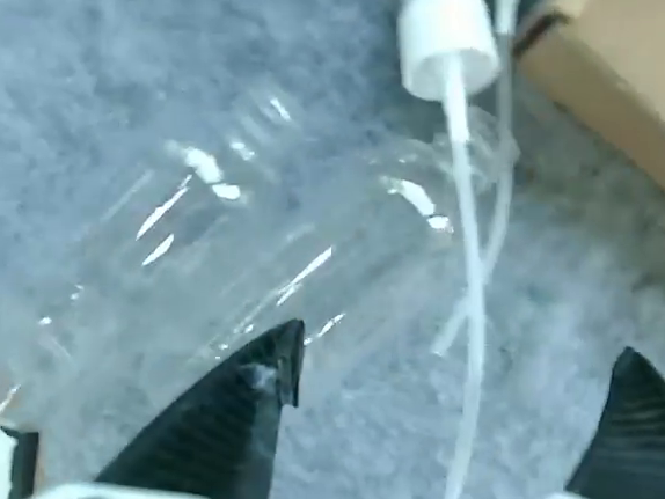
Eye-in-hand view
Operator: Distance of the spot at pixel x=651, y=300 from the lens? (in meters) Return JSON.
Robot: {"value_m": 0.149}
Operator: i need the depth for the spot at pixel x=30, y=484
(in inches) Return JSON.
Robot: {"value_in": 6.9}
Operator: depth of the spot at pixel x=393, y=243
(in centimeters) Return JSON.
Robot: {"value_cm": 15.3}
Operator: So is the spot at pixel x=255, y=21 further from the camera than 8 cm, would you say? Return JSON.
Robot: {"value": true}
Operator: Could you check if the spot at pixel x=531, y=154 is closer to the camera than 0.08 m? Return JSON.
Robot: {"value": false}
